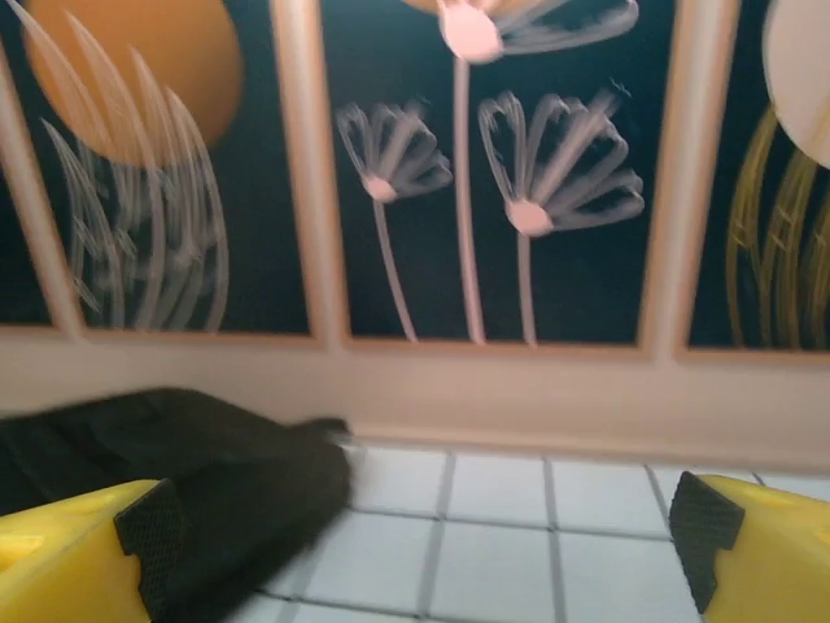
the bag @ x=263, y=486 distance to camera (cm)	44
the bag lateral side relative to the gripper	left
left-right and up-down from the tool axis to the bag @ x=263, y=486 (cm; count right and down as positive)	[-13, 25]
